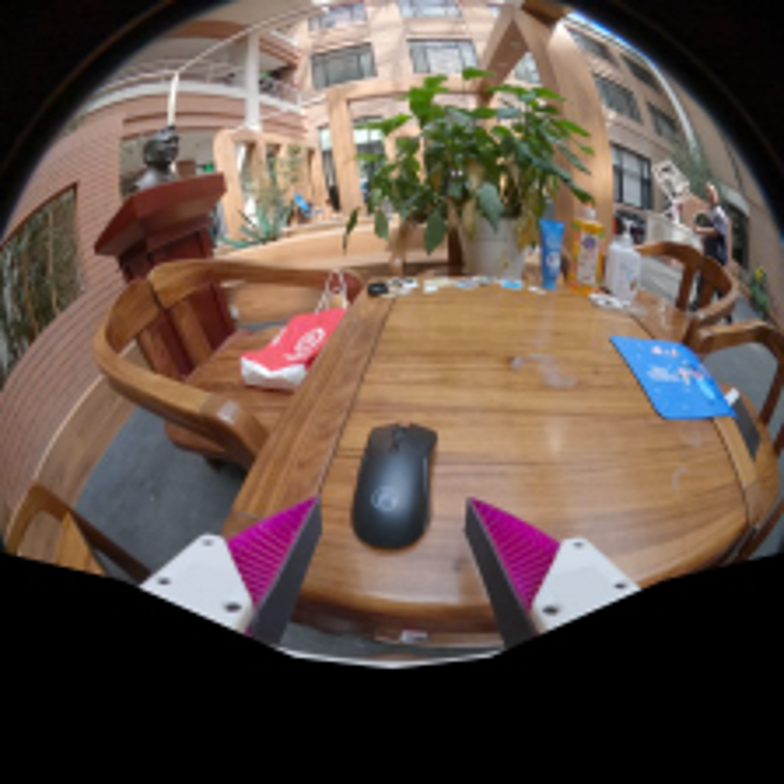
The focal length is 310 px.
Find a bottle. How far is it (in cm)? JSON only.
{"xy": [586, 260], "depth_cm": 52.6}
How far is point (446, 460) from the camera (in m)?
0.27
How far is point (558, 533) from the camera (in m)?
0.20
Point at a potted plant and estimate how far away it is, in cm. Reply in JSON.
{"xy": [488, 176], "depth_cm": 79.9}
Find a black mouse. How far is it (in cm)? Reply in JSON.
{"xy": [390, 509], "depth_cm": 20.9}
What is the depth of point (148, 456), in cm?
102.0
